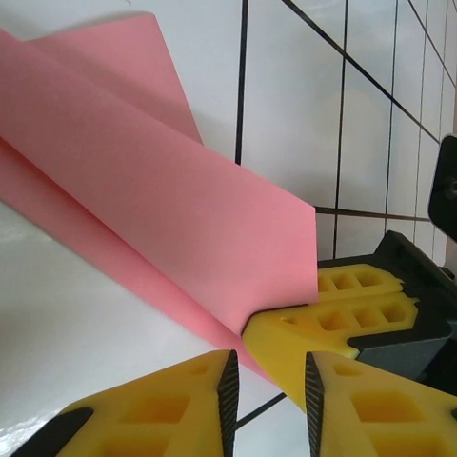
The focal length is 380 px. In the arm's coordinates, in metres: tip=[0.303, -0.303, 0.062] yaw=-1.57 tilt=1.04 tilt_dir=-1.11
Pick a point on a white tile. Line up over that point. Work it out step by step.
White tile: pixel (292, 86)
Going straight down, the gripper lands at: (137, 329)
Gap right in the image ~ 0.093 m
Gap up in the image ~ 0.101 m
Image right, in the arm's axes = (cos(yaw), sin(yaw)) = (cos(-1.57), sin(-1.57)) = (0.001, -1.000)
Image up, in the arm's axes = (-sin(yaw), cos(yaw)) = (1.000, 0.001)
Move = gap right * image right + gap up * image up = 0.093 * (0.001, -1.000) + 0.101 * (1.000, 0.001) = (0.101, -0.093) m
Goal = tip + move = (0.303, -0.303) + (0.101, -0.093) = (0.404, -0.396) m
Distance to move = sqrt(0.101**2 + (-0.093)**2) = 0.137 m
Lined up before moving (within 0.02 m)? 0.137 >= 0.02, so no
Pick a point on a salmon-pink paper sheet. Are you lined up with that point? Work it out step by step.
Salmon-pink paper sheet: pixel (95, 152)
Going straight down, the gripper lands at: (137, 329)
Gap right in the image ~ -0.017 m
Gap up in the image ~ 0.055 m
Image right, in the arm's axes = (cos(yaw), sin(yaw)) = (cos(-1.57), sin(-1.57)) = (0.001, -1.000)
Image up, in the arm's axes = (-sin(yaw), cos(yaw)) = (1.000, 0.001)
Move = gap right * image right + gap up * image up = -0.017 * (0.001, -1.000) + 0.055 * (1.000, 0.001) = (0.055, 0.017) m
Goal = tip + move = (0.303, -0.303) + (0.055, 0.017) = (0.358, -0.286) m
Distance to move = sqrt(0.055**2 + 0.017**2) = 0.058 m
Lined up (within 0.02 m)? 0.058 >= 0.02, so no
